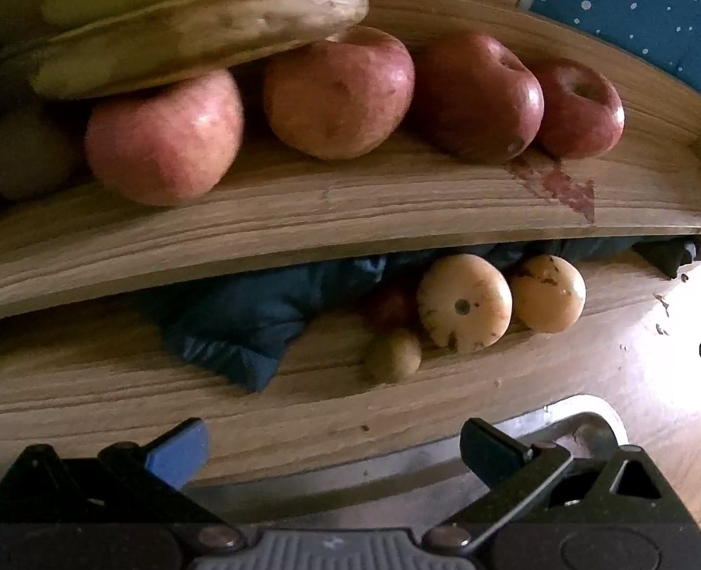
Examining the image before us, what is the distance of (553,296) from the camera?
0.199m

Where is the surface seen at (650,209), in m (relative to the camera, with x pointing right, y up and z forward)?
(0.208, 0.059, 0.212)

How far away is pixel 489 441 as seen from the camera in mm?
113

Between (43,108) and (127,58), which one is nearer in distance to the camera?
(127,58)

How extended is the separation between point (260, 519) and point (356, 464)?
0.168ft

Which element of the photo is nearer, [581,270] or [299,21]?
[299,21]

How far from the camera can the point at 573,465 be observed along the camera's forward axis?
0.081 meters

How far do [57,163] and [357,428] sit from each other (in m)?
0.189

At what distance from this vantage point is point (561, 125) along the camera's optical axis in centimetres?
17.9

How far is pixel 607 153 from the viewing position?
23.0 cm

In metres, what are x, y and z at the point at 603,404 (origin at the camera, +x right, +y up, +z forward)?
(0.153, -0.067, 0.192)

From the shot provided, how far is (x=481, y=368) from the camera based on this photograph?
0.683 ft

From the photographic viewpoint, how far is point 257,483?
150mm

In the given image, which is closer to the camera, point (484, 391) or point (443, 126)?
point (443, 126)

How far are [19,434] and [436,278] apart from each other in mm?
243

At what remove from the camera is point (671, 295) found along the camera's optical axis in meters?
0.267

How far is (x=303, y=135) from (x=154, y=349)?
0.429 feet

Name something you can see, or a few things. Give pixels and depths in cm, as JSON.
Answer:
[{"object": "dark blue cloth", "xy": [235, 318], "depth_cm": 17.2}, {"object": "raised wooden shelf", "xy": [331, 208], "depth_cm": 16.3}, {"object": "half-hidden red fruit", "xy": [391, 305], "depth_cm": 19.8}, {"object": "small kiwi", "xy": [391, 357], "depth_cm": 18.5}]
